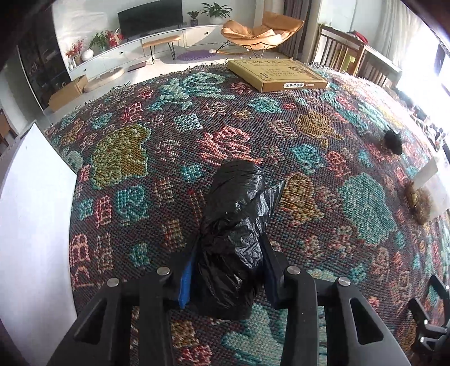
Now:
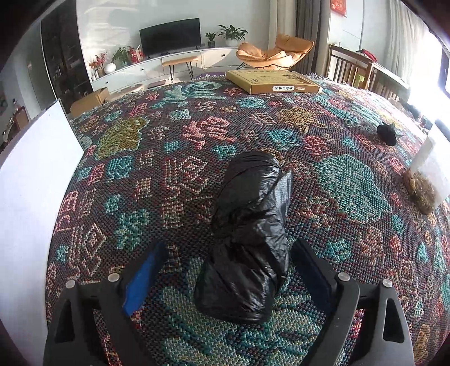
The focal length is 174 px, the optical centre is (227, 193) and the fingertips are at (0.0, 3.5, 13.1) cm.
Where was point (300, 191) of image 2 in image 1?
[330, 223]
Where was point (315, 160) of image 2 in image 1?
[339, 184]
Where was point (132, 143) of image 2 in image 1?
[138, 166]
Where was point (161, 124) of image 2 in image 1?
[168, 137]
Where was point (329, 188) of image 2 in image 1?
[352, 215]
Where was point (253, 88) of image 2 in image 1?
[265, 86]
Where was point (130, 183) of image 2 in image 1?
[154, 228]
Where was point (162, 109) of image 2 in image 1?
[162, 112]
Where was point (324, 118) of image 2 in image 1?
[339, 126]
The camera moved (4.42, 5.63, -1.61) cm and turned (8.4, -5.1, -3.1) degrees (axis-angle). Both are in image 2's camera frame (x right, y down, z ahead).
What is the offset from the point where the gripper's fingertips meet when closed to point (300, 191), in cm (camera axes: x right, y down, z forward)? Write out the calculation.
Match in image 1: (330, 223)
Lens distortion: too large to triangulate
Depth ~ 14.5 cm
Right of the camera ~ 6.5 cm
Down from the camera ~ -0.2 cm
From the fingertips = (right, down, depth) - fingertips = (6.5, -0.2, 14.5) - (0.0, 3.5, 13.1) = (6.5, -3.7, 1.4) cm
Would closing now pinch that exact spot? no
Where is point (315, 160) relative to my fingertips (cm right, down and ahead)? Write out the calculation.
Match in image 1: (339, 184)
Lens distortion: significant, but it mostly cancels in the depth
Without the rotation = (339, 184) rotated by (-8.4, 5.1, 3.1) degrees = (363, 217)
Disparity in y = 217 - 160 = 57 px
Pixels from centre = 217 - 193 = 24 px
Depth = (focal length * move down - pixels from centre * move ahead) / disparity = (174 * 5.63 - 24 * (-1.61)) / 57 = (979.62 - (-38.64)) / 57 = 1018.26 / 57 = 17.9 cm
Right of the camera ~ 10.1 cm
Down from the camera ~ -3.8 cm
From the fingertips = (right, down, depth) - fingertips = (10.1, -3.8, 17.9) - (0.0, 3.5, 13.1) = (10.1, -7.3, 4.8) cm
Would closing now pinch that exact spot? no
